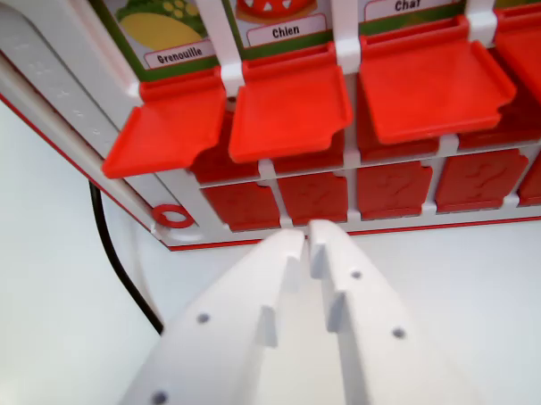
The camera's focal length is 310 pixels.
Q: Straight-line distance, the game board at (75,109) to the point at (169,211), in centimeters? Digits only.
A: 6.0
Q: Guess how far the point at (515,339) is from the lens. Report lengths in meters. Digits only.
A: 0.145
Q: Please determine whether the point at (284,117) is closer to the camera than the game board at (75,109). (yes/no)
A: yes
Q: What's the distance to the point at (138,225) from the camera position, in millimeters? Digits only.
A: 188
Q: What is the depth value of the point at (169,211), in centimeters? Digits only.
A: 14.5
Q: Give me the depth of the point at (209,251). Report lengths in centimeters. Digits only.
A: 17.9
